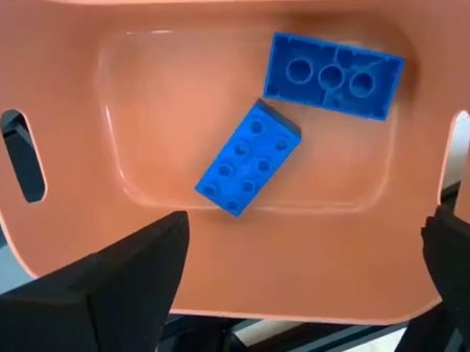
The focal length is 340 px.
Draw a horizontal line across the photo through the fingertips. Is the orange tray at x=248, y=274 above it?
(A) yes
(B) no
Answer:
B
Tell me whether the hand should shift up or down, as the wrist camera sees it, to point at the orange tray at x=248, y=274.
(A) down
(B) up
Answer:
A
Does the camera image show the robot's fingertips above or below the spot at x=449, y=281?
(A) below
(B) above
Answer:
B
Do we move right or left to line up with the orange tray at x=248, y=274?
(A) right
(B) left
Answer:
B
